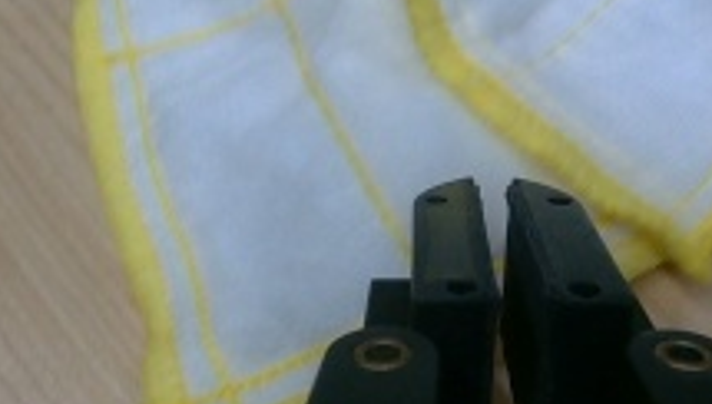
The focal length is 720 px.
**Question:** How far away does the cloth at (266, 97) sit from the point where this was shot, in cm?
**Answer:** 14

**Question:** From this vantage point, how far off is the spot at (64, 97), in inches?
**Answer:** 6

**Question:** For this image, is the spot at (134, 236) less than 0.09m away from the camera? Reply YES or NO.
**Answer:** NO.

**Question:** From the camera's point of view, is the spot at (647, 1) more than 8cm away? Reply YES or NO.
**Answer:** YES.

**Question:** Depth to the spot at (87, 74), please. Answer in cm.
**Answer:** 15

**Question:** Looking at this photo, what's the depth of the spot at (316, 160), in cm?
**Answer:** 13

